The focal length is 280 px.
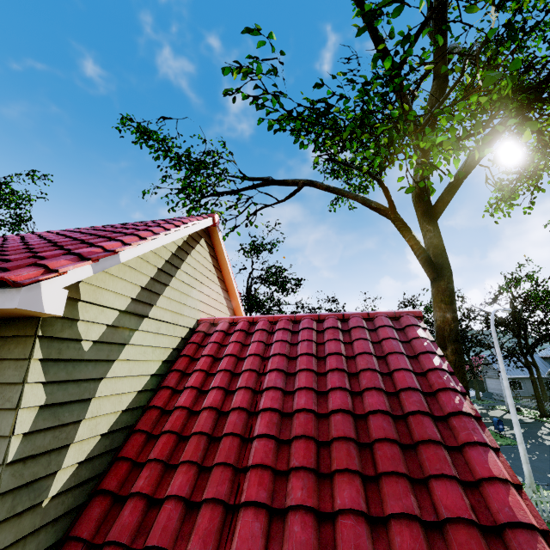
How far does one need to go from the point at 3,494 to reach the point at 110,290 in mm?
2439

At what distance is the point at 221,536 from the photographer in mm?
3057

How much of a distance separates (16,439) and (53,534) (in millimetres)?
1311

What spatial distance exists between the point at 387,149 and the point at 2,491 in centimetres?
1003

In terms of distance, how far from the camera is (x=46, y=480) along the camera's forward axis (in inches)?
122

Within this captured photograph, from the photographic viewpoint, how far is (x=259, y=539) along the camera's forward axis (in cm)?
294

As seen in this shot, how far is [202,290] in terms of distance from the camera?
7.39 meters

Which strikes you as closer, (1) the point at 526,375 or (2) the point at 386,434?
(2) the point at 386,434

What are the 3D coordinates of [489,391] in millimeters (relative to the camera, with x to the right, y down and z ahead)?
(36743, 19954, 47125)

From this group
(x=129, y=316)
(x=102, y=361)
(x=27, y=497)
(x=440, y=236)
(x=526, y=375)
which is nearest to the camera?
(x=27, y=497)

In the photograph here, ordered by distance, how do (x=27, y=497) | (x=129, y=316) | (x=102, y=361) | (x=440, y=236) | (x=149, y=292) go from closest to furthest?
(x=27, y=497) < (x=102, y=361) < (x=129, y=316) < (x=149, y=292) < (x=440, y=236)

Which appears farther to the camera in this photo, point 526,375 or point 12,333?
point 526,375

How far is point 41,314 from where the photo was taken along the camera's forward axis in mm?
2986

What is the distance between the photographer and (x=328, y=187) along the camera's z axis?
14234 mm

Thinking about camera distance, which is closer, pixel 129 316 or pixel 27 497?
pixel 27 497

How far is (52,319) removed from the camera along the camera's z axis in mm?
3295

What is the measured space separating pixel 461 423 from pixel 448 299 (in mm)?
8786

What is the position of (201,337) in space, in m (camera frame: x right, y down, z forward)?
(-1.71, 1.45, 6.39)

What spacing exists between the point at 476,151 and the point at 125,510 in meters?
8.57

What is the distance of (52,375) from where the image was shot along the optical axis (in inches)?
128

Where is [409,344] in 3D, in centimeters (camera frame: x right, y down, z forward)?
(263, 136, 539)

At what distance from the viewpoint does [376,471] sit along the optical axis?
3.43 m

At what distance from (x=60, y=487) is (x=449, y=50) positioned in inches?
804
